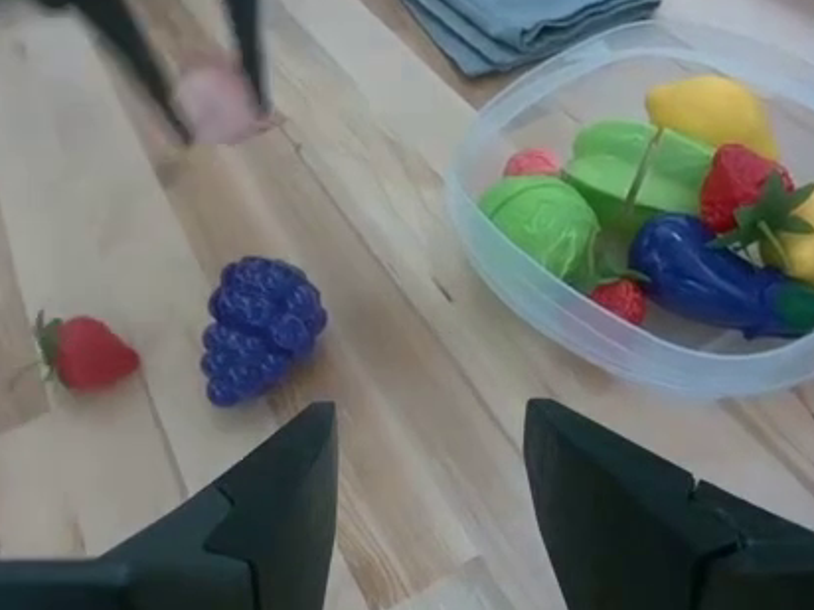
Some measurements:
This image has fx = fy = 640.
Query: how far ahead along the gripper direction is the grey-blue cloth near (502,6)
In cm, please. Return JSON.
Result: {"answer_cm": 34.1}
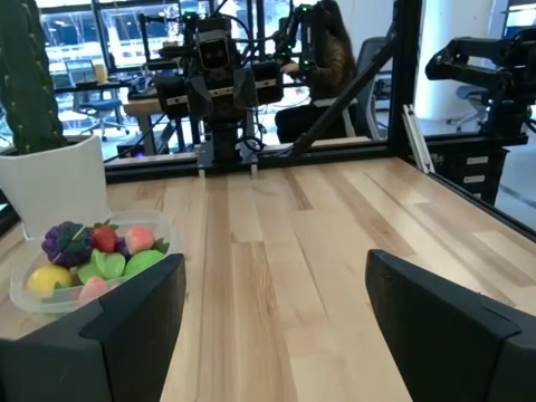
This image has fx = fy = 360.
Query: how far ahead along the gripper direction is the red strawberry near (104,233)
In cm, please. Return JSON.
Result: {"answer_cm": 28.4}
